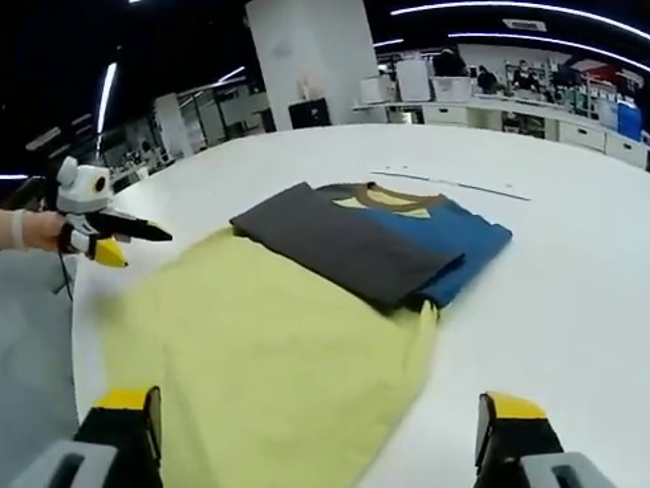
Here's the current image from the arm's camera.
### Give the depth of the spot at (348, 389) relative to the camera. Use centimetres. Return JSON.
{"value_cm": 15.0}

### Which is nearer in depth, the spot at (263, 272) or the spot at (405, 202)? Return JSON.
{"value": "spot at (263, 272)"}

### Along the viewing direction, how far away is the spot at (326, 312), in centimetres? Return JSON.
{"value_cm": 21.1}

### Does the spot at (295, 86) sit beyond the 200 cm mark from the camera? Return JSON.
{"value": true}

